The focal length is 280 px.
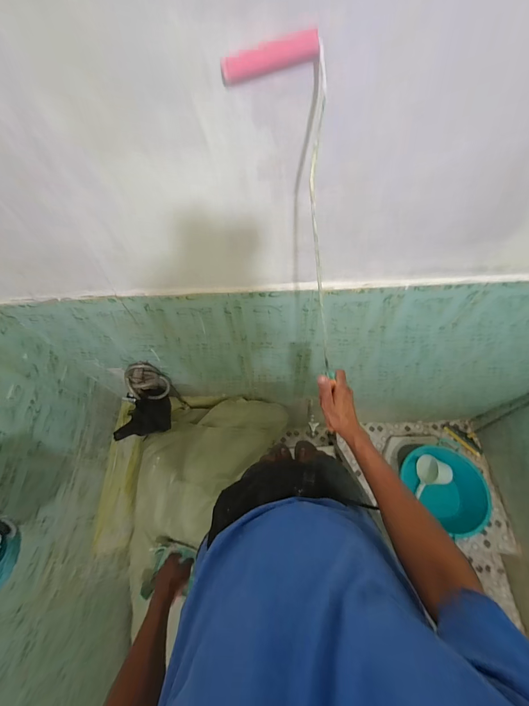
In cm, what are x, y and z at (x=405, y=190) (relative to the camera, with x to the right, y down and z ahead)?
(24.5, -28.2, 48.8)

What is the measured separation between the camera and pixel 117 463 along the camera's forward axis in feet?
4.177

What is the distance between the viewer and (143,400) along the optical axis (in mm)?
1064

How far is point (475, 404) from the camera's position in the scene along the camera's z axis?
140.8 cm

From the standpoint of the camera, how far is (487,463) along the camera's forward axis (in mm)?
1582

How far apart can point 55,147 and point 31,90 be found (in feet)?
0.208

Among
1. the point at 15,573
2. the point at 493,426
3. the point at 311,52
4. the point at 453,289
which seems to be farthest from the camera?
the point at 493,426

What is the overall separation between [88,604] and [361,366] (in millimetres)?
1326

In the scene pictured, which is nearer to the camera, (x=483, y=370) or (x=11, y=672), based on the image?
(x=11, y=672)

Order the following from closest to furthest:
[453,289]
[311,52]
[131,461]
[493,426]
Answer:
1. [311,52]
2. [453,289]
3. [131,461]
4. [493,426]

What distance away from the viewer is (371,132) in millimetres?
417

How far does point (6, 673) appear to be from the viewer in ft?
2.359

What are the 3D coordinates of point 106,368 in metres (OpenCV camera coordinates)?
(-0.582, 0.057, 1.036)

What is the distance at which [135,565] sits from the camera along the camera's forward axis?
4.198ft

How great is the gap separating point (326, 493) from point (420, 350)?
2.067 feet

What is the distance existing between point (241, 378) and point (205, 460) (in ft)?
1.688

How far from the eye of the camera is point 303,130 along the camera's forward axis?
0.390 m

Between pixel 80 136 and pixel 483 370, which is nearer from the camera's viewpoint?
pixel 80 136

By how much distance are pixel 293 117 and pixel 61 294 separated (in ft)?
2.123

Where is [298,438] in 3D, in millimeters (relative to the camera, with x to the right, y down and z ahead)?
(224, 559, 1841)

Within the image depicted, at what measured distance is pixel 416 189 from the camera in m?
0.485

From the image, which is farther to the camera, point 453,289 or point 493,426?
point 493,426

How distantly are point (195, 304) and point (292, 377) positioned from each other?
1.785 ft
